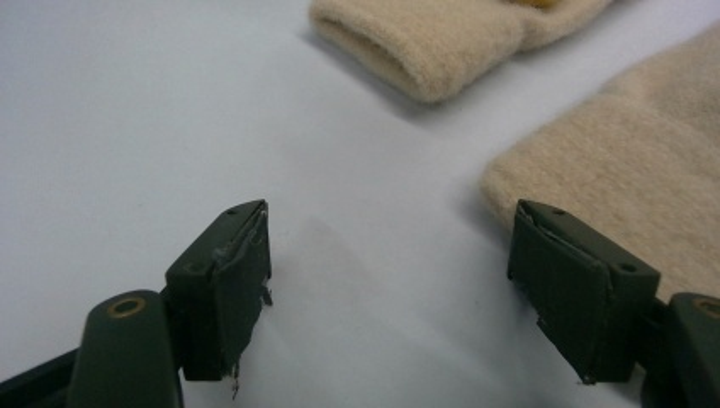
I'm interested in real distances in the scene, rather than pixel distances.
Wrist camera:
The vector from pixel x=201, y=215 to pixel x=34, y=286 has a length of 0.05 m.
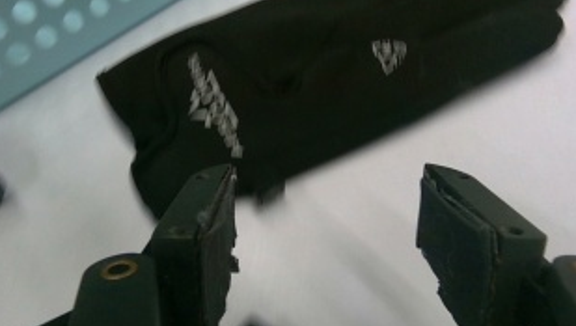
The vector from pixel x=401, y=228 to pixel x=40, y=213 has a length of 0.15 m.
